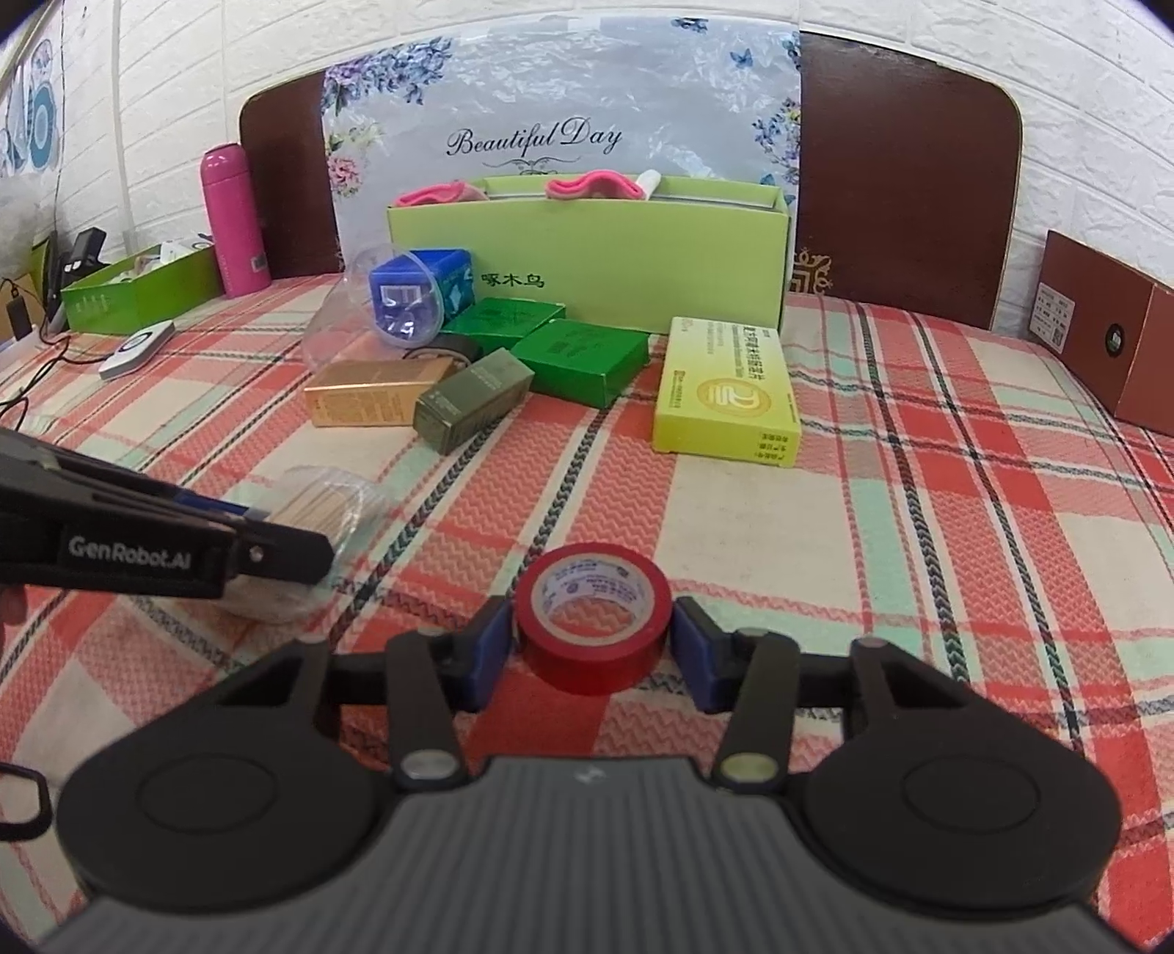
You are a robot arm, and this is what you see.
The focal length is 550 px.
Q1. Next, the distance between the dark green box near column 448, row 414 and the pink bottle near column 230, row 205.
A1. 533 mm

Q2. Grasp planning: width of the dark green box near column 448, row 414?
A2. 29 mm

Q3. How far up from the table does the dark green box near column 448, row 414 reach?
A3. 26 mm

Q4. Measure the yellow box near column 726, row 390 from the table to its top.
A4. 21 mm

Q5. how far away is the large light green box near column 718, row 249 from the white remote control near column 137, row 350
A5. 506 mm

